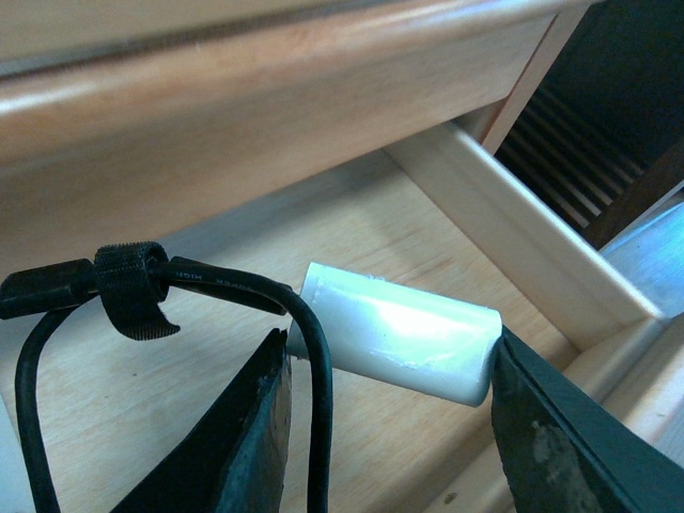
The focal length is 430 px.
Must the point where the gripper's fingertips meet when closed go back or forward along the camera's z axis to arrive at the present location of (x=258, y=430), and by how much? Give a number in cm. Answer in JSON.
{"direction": "back", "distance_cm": 3.2}

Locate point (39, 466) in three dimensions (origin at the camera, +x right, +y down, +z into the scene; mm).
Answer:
(-73, 49, 102)

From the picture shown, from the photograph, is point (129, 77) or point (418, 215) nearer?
point (129, 77)

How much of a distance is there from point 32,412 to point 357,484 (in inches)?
7.53

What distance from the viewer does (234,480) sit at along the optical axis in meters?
0.060

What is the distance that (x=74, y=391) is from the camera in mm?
260

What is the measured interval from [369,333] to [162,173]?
0.340 feet

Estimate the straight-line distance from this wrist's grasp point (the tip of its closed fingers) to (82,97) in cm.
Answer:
10.1

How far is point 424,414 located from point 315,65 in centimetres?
21.8

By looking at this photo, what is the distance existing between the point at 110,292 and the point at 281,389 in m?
0.040

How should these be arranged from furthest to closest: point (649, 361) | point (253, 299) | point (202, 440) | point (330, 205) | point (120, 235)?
point (330, 205) > point (649, 361) > point (120, 235) > point (253, 299) > point (202, 440)

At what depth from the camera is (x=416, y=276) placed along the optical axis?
12.84 inches

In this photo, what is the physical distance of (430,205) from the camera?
1.186ft

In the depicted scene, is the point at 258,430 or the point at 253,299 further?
the point at 253,299

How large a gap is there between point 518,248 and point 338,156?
0.536 feet

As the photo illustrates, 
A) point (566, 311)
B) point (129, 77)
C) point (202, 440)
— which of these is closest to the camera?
point (202, 440)

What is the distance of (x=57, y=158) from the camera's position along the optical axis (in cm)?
11.9

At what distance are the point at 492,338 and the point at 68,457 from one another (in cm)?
25.5

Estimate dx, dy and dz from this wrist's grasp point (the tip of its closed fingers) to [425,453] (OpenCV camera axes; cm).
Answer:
(4.1, 9.9, 15.9)

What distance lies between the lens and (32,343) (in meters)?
0.098

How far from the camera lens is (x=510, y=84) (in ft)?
0.853

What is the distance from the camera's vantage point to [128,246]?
88mm

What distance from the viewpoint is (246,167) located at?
0.592ft

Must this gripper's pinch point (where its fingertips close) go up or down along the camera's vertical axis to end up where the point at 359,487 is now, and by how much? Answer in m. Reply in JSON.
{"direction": "down", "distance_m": 0.112}

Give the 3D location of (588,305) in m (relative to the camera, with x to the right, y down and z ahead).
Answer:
(0.163, 0.028, 0.279)

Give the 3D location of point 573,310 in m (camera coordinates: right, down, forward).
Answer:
(0.159, 0.033, 0.291)

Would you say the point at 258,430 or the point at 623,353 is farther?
the point at 623,353
